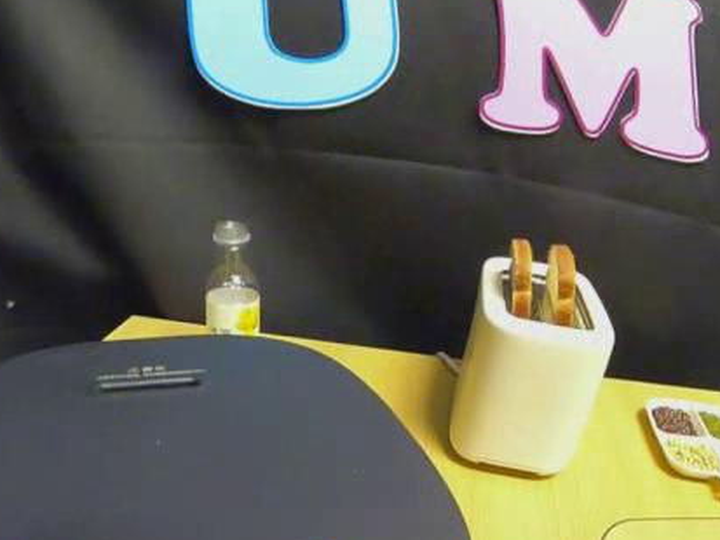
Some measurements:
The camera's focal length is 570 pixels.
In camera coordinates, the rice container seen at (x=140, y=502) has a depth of 16.1 cm.
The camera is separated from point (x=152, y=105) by 70.0 cm.
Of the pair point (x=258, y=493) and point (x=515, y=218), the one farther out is point (x=515, y=218).
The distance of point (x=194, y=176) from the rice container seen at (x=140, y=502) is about 62.1 cm.
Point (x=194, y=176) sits 71.7 cm from the camera.
